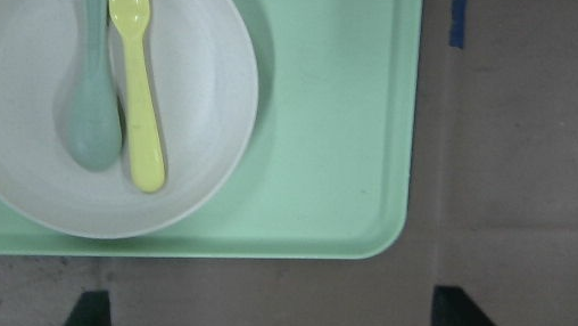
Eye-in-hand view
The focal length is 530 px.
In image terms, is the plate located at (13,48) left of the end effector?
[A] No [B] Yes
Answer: B
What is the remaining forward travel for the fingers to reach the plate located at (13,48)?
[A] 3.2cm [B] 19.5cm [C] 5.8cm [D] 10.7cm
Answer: B
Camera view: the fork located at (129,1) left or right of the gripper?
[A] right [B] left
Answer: B
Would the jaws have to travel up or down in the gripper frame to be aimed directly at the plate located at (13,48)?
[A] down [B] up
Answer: B
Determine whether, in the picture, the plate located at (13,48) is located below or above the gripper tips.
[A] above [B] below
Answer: A
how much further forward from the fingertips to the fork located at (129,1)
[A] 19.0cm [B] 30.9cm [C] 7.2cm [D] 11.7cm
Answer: A
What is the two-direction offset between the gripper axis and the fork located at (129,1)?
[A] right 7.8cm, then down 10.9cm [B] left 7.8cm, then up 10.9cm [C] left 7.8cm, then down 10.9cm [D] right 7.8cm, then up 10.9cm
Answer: B
